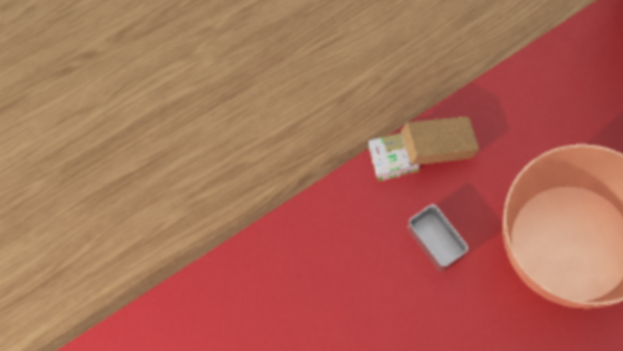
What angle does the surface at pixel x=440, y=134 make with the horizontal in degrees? 17 degrees
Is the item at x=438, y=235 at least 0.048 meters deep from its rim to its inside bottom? no
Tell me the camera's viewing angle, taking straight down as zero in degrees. 23 degrees
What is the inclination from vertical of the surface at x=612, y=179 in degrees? 16 degrees
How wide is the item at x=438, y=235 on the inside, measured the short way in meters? 0.043 meters
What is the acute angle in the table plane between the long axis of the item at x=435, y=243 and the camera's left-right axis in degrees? 56 degrees
